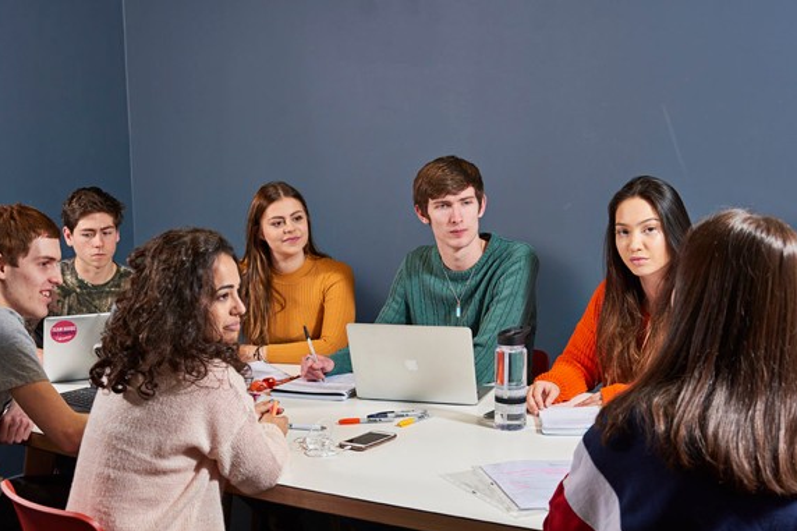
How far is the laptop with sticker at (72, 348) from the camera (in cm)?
303.9
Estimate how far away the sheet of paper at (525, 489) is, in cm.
195.7
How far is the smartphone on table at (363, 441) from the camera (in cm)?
229.3
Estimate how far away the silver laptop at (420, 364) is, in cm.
263.9
